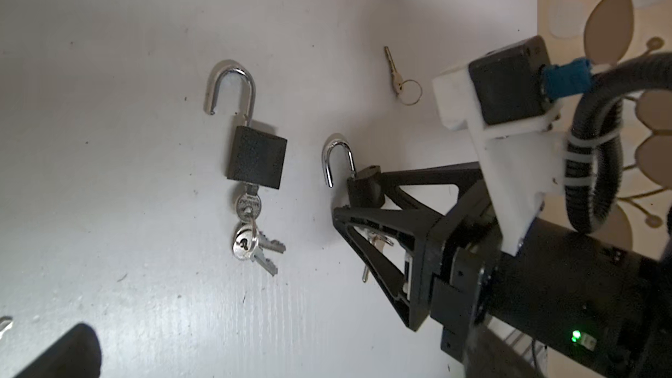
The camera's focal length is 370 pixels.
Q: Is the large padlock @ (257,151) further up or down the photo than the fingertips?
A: Up
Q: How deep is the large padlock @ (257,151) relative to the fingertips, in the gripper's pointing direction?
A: Roughly 117 millimetres
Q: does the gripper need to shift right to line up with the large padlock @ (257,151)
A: No
